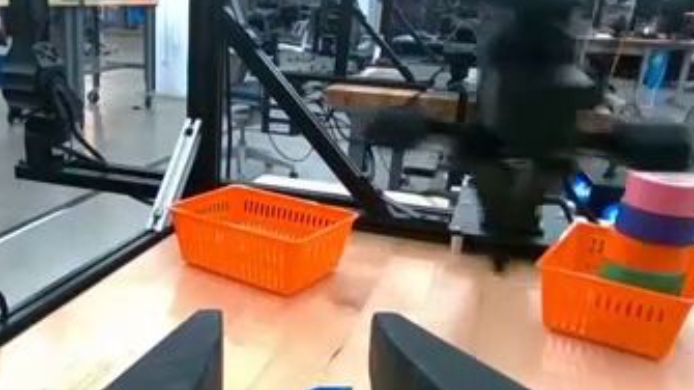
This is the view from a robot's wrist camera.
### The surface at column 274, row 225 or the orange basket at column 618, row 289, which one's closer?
orange basket at column 618, row 289

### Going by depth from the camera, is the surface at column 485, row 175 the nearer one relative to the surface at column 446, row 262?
yes

